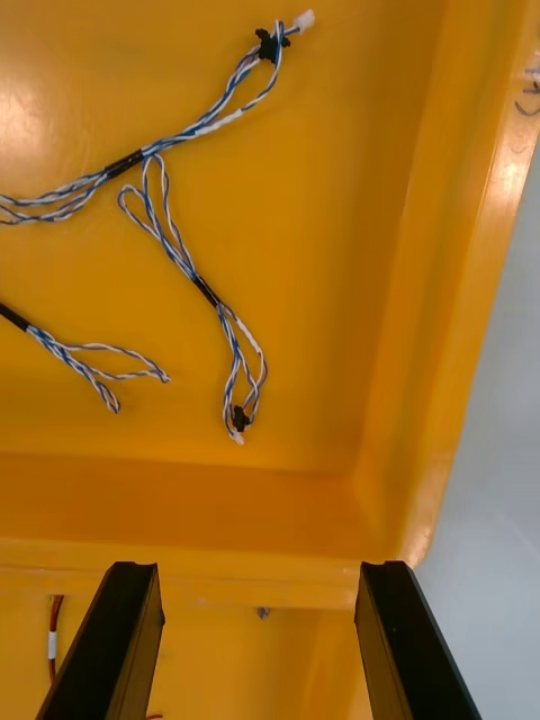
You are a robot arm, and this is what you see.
(1) Can you tell how far the orange-looking bin at (439, 281) is from the camera?
Solution: 18.5 cm
(2) How far apart are the orange-looking bin at (439, 281) and the point at (248, 218) in real space, point to point?
Solution: 9.5 cm
(3) From this vantage point, how far off is the point at (388, 194)?
Solution: 21.9 cm
(4) Camera distance of the point at (115, 488)?
Solution: 23.5 cm
(5) Which one is closer up, the point at (318, 696) or the point at (248, 218)?
Solution: The point at (248, 218)
(6) nearer the camera? the point at (297, 398) or the point at (73, 125)
Solution: The point at (73, 125)
(7) Distance, the point at (73, 125) to the point at (388, 194)?
Solution: 15.2 cm
